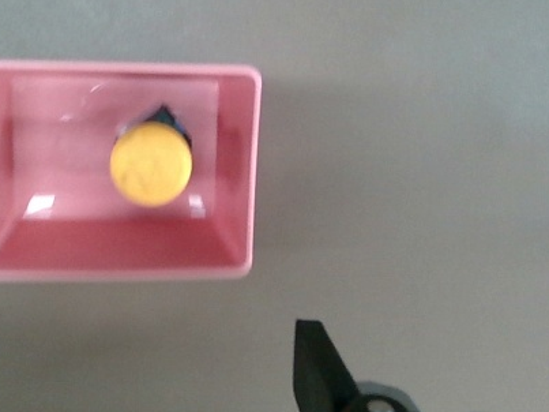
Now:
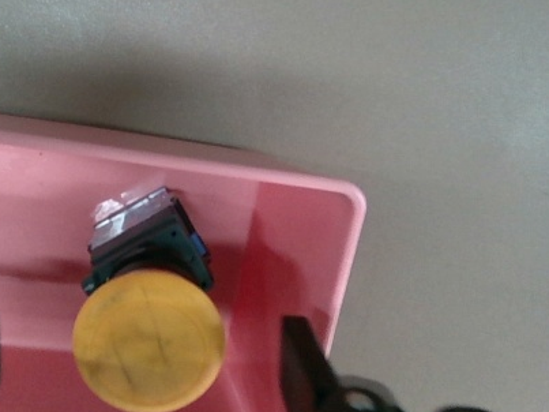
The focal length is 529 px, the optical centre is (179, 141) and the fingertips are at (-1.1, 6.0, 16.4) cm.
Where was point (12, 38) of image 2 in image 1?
[53, 23]
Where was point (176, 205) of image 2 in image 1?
[165, 110]
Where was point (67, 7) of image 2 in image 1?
[82, 0]
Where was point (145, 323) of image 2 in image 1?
[147, 149]
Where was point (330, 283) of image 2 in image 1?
[250, 131]
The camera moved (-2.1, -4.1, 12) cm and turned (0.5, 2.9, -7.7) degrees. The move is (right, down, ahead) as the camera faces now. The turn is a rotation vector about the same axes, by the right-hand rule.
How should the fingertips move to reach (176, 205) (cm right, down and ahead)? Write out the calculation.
Same point in image 1: (165, 110)
Lens distortion: small
With the camera's turn undone = (165, 110) rotated by (-0.5, -2.9, 7.7) degrees = (142, 111)
Shift in y = 111 - 205 = -94 px
Pixels from centre = 111 - 141 = -30 px
Depth = (focal length × move down - pixels from centre × move ahead) / shift = (529 × (-4.1) - (-30) × 12) / (-94) = (-2168.9 - (-360)) / (-94) = -1808.9 / (-94) = 19.2 cm
Right of the camera = (x - centre x) × depth / focal length = (176 - 179) × 19.2 / 529 = -0.1 cm
Down from the camera = (y - centre y) × depth / focal length = (205 - 141) × 19.2 / 529 = 2.3 cm
From the fingertips = (right, down, depth) - fingertips = (-0.1, 2.3, 19.2) - (-1.1, 6.0, 16.4) = (1.0, -3.7, 2.8) cm
If I closed now, would that point be between the fingertips? no
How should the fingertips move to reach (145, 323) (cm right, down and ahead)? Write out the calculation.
Same point in image 1: (147, 149)
Lens distortion: small
With the camera's turn undone = (147, 149) rotated by (-0.5, -2.9, 7.7) degrees = (119, 147)
Shift in y = 147 - 323 = -176 px
Pixels from centre = 147 - 141 = 6 px
Depth = (focal length × move down - pixels from centre × move ahead) / shift = (529 × (-4.1) - 6 × 12) / (-176) = (-2168.9 - 72) / (-176) = -2240.9 / (-176) = 12.7 cm
Right of the camera = (x - centre x) × depth / focal length = (145 - 179) × 12.7 / 529 = -0.8 cm
Down from the camera = (y - centre y) × depth / focal length = (323 - 141) × 12.7 / 529 = 4.4 cm
From the fingertips = (right, down, depth) - fingertips = (-0.8, 4.4, 12.7) - (-1.1, 6.0, 16.4) = (0.3, -1.6, -3.7) cm
If I closed now, would that point be between the fingertips? no
